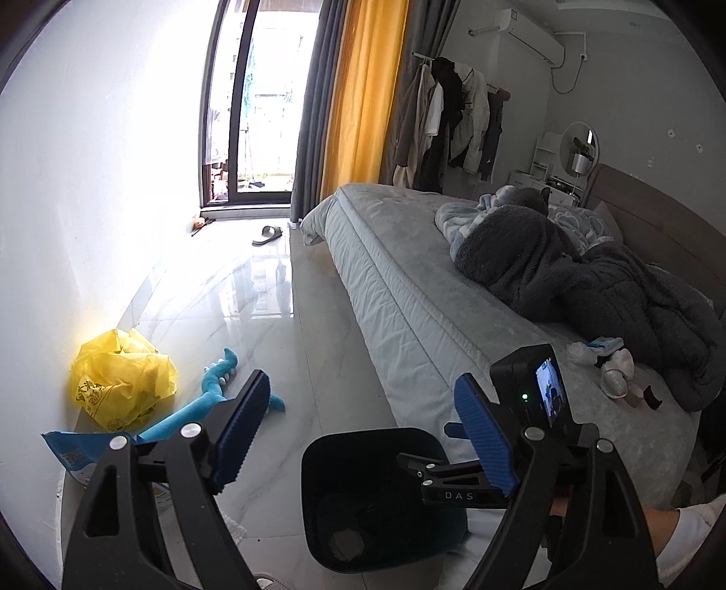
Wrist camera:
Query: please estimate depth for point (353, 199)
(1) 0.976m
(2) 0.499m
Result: 1
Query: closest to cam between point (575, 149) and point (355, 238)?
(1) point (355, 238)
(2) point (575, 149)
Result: 1
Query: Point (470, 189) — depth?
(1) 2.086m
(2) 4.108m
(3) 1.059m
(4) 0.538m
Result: 1
